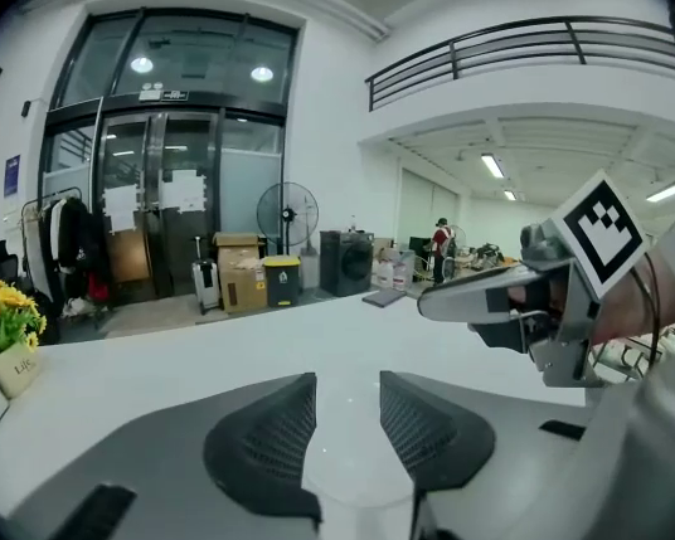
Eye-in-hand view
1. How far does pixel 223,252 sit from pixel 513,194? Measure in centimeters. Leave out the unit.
649.8
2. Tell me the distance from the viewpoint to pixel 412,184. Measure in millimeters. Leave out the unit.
3953
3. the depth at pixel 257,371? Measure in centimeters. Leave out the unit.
26.1
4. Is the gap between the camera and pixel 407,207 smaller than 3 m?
no
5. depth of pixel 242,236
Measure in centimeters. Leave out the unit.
215.9
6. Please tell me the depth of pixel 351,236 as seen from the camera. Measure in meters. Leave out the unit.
2.377
